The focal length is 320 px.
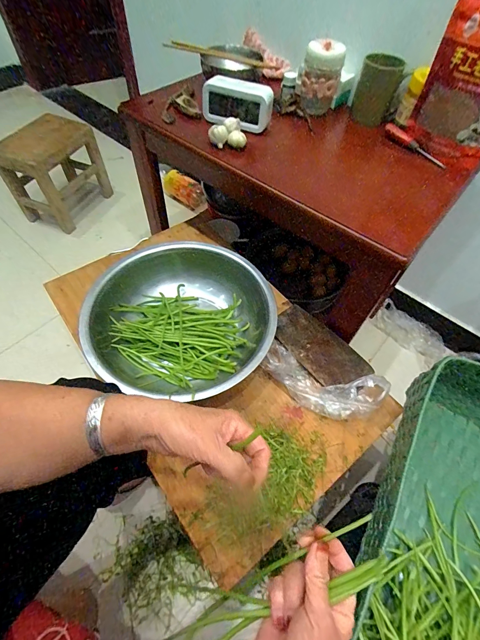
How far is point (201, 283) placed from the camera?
664 mm

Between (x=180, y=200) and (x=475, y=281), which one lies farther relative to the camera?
(x=180, y=200)

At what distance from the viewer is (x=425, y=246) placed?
80.0 cm

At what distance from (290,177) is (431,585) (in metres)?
0.762

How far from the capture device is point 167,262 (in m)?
0.657

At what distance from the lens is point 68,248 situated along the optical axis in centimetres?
115.6

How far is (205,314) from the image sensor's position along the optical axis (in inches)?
25.20

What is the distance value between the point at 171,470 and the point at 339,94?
2.573 ft

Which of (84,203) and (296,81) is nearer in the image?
(296,81)

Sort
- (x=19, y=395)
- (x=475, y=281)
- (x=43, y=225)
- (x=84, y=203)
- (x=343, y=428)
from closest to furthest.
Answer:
(x=19, y=395) < (x=343, y=428) < (x=475, y=281) < (x=43, y=225) < (x=84, y=203)

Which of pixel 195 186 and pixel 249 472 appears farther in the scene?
pixel 195 186

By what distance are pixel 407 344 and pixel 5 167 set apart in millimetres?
1336

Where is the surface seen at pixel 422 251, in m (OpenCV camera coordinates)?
(0.467, -0.174, 0.813)

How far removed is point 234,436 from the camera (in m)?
0.292

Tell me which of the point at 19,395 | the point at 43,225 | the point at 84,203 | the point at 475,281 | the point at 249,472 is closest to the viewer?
the point at 249,472

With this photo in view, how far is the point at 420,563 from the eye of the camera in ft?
1.496

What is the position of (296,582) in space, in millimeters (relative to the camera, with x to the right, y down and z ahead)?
(48, 224, 272)

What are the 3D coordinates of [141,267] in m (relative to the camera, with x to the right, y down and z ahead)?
(-0.198, -0.105, 0.644)

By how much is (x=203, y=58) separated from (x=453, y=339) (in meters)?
0.966

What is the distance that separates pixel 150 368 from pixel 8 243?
97.6 centimetres

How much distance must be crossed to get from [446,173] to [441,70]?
163mm

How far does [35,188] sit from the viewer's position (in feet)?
3.374

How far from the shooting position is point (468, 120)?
1.765 feet
